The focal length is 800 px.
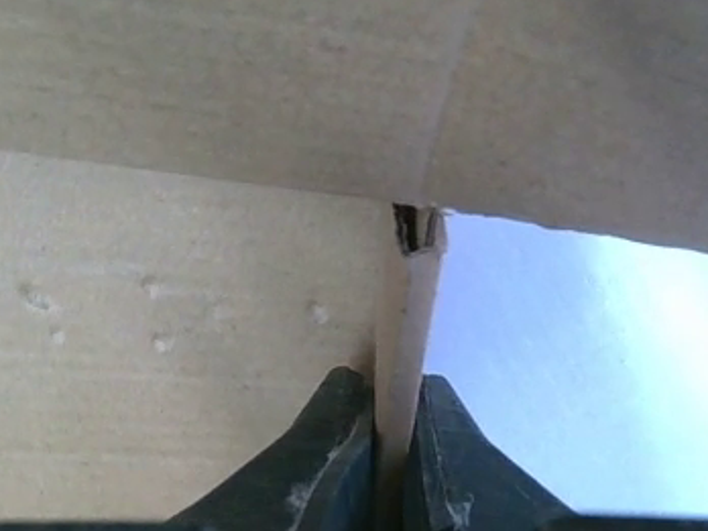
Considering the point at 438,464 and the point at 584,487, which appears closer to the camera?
the point at 438,464

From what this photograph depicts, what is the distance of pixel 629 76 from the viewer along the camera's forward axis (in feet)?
0.242

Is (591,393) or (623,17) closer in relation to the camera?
(623,17)

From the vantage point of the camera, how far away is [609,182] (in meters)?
0.084

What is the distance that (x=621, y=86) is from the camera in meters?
0.075

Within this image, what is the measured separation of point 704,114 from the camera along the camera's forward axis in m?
0.077

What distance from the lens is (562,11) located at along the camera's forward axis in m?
0.069

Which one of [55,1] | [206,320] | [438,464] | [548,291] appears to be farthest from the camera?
[548,291]

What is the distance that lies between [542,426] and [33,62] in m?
0.123

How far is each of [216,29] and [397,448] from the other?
6.2 centimetres

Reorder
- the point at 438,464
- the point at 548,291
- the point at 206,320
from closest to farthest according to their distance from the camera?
1. the point at 438,464
2. the point at 206,320
3. the point at 548,291

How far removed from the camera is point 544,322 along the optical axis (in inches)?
6.11

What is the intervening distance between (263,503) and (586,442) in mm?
101

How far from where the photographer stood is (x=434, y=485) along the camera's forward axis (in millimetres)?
87

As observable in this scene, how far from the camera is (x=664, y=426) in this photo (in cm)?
16.0

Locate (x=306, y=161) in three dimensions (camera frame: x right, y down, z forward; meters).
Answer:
(-0.005, -0.010, 0.082)

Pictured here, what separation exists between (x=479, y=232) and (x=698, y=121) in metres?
0.074

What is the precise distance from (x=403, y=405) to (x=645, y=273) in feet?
0.221

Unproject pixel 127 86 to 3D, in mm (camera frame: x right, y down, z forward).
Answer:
(-21, -16, 75)

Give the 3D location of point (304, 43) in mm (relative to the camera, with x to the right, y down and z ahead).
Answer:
(-4, -20, 72)

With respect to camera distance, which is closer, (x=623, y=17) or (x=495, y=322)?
(x=623, y=17)

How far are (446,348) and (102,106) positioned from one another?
0.318 ft

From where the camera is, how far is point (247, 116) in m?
0.078
